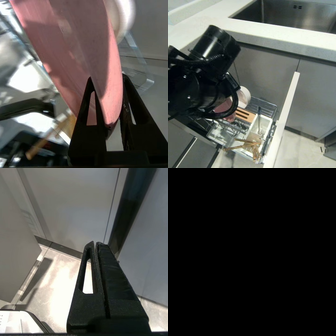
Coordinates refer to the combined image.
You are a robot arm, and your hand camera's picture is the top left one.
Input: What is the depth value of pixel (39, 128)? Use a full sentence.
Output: The distance between the lens and pixel (39, 128) is 64.3 cm.
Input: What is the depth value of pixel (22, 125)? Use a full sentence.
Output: The distance between the lens and pixel (22, 125) is 63.1 cm.
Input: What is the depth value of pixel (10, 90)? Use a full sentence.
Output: The distance between the lens and pixel (10, 90) is 83.4 cm.
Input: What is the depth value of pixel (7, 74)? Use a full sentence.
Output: The distance between the lens and pixel (7, 74) is 82.4 cm.
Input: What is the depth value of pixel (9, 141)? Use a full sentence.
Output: The distance between the lens and pixel (9, 141) is 63.2 cm.
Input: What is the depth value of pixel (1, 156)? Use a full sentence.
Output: The distance between the lens and pixel (1, 156) is 63.4 cm.
